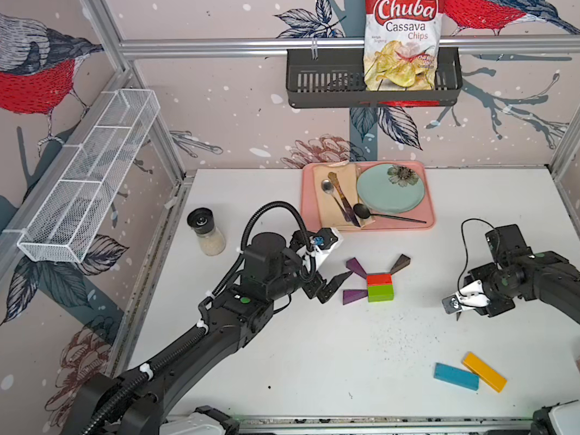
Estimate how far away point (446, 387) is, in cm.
82.9
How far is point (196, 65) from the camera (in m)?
1.014
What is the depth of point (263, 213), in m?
0.620
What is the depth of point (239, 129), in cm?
115.5
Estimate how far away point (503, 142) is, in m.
1.205
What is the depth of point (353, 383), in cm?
83.8
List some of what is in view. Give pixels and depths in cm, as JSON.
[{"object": "dark brown wedge", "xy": [403, 261], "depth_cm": 99.3}, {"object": "green rectangular block", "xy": [375, 291], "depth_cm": 94.8}, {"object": "yellow rectangular block", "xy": [483, 371], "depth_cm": 84.4}, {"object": "teal rectangular block", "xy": [446, 373], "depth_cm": 84.1}, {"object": "black spoon", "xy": [361, 210], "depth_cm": 111.4}, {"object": "mint green flower plate", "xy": [384, 188], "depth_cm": 117.4}]
